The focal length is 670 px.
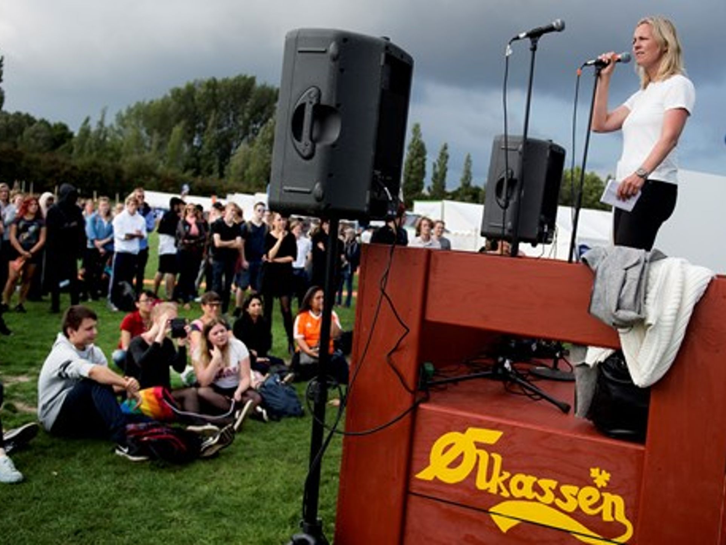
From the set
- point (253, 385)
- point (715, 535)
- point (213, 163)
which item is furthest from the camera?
point (213, 163)

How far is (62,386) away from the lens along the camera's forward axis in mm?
4791

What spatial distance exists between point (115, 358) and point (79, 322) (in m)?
2.03

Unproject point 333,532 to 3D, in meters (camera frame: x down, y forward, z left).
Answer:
(1.36, 3.56, 0.15)

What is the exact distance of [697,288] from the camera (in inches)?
88.1

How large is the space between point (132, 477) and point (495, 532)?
253cm

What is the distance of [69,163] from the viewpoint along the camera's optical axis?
45894 millimetres

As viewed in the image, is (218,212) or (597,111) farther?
(218,212)

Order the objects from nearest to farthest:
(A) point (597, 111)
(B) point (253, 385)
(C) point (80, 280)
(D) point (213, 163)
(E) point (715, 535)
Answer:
(E) point (715, 535), (A) point (597, 111), (B) point (253, 385), (C) point (80, 280), (D) point (213, 163)

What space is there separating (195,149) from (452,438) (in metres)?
68.4

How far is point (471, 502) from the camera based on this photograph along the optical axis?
2.66 metres

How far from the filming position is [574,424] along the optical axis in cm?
268

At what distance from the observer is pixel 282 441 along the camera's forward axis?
519cm

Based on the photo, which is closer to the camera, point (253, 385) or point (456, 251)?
point (456, 251)

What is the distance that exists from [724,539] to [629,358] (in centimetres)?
71

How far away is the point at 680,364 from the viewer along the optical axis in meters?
2.31

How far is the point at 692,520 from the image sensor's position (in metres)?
2.28

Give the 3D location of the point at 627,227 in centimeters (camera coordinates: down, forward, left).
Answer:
(-21, 310, -125)

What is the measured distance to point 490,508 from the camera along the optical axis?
103 inches

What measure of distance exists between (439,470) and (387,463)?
0.22 metres

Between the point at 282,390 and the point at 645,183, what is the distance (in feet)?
12.9

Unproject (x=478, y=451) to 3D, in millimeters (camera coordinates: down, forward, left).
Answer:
(711, 2660, -461)

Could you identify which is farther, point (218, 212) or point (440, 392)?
point (218, 212)
